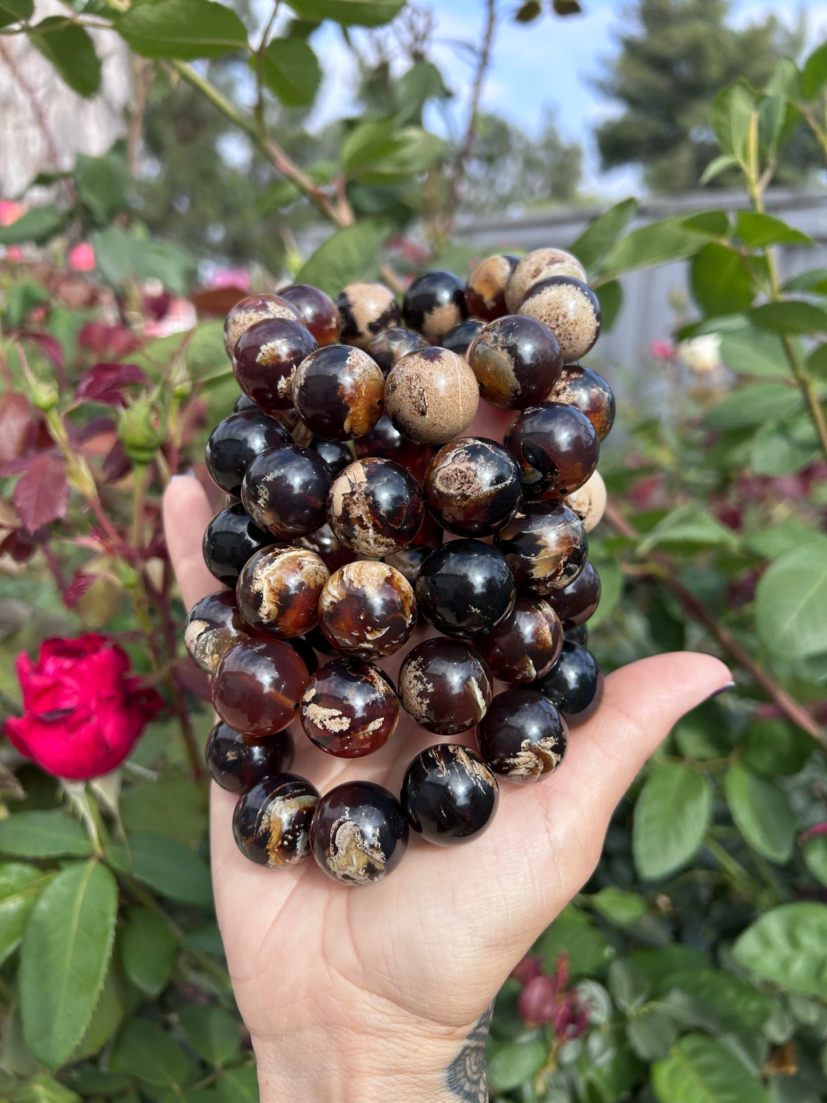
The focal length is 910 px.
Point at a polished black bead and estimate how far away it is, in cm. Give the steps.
Location: (449, 794)
Endpoints: (444, 743), (453, 844)
Size in the image = √((453 − 444)² + (844 − 743)²) = 101 px
Physical size ≈ 1.9 cm
Depth = focal length × physical size ÷ size in the image = 910 × 1.9 ÷ 101 = 17.1 cm
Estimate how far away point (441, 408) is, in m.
0.170
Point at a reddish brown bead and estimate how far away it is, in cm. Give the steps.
Location: (348, 708)
Endpoints: (342, 659), (355, 756)
Size in the image = √((355 − 342)² + (756 − 659)²) = 98 px
Physical size ≈ 1.8 cm
Depth = focal length × physical size ÷ size in the image = 910 × 1.8 ÷ 98 = 16.7 cm
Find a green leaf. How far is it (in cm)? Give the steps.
Location: (66, 959)
Endpoints: (46, 1067), (88, 861)
Size in the image = √((88 − 46)² + (1067 − 861)²) = 210 px
Physical size ≈ 4.4 cm
Depth = focal length × physical size ÷ size in the image = 910 × 4.4 ÷ 210 = 19.1 cm
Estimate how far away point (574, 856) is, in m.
0.189
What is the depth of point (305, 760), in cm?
20.9
